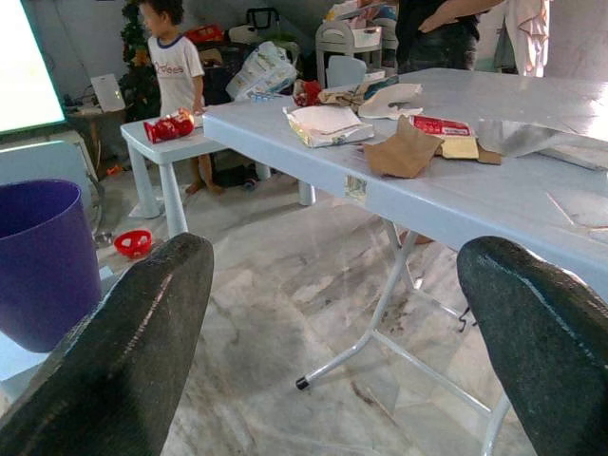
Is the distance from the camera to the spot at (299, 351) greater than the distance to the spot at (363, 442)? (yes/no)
yes
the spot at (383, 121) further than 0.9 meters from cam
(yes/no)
no
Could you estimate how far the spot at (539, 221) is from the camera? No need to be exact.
around 0.33 meters
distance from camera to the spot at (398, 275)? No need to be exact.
around 0.99 meters
